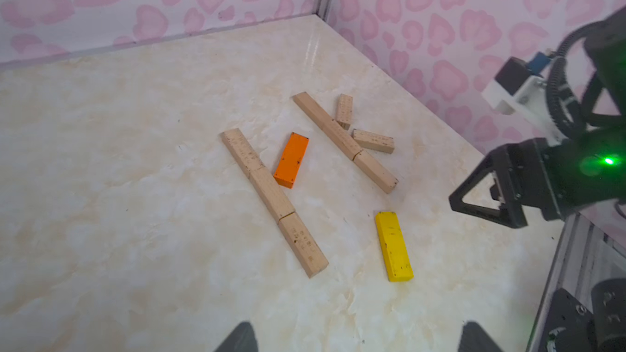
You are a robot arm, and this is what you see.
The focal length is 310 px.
Question: Does nudging the yellow block at (396, 260) on its right side, as the camera sees it, move it closer or farther, relative to the orange block at (291, 157)?
Answer: closer

Question: Interpolating halfway from the yellow block at (396, 260) toward the orange block at (291, 157), is the new point to the left or right of where you started?
Answer: left

